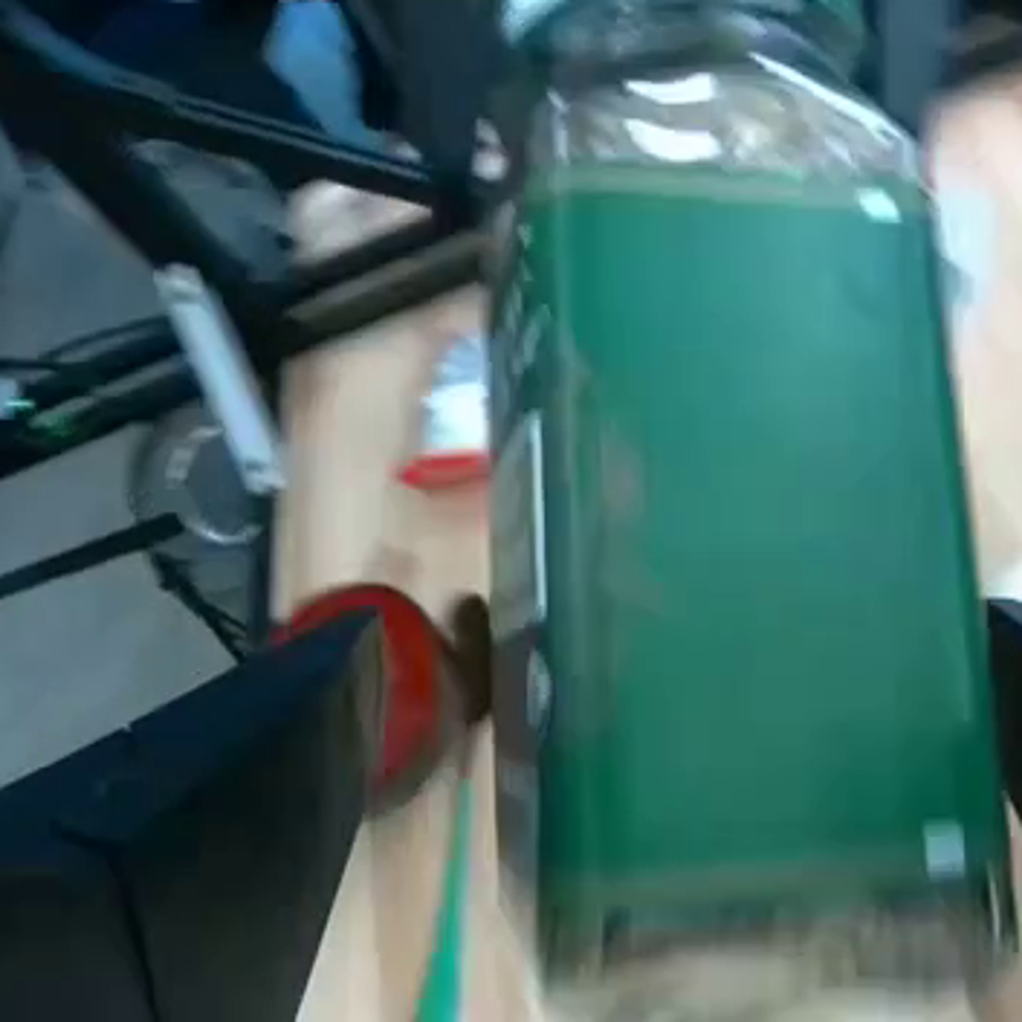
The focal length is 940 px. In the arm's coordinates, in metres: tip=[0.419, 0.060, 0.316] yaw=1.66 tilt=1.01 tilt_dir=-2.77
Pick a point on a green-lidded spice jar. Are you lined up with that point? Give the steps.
Green-lidded spice jar: at (754, 835)
Spot straight below the gripper: (702, 654)
Offset right in the image ≈ 0.011 m
Offset up in the image ≈ -0.026 m
Image right, in the arm's axes = (cos(yaw), sin(yaw)) = (cos(1.66), sin(1.66)) = (-0.089, 0.996)
Image up, in the arm's axes = (-sin(yaw), cos(yaw)) = (-0.996, -0.089)
Move = offset right × image right + offset up × image up = 0.011 × (-0.089, 0.996) + (-0.026) × (-0.996, -0.089) = (0.025, 0.013) m
Goal = tip + move = (0.419, 0.060) + (0.025, 0.013) = (0.444, 0.073) m
Distance to move = √(0.025² + 0.013²) = 0.028 m
Lined up (within 0.02 m)? 0.028 ≥ 0.02, so no
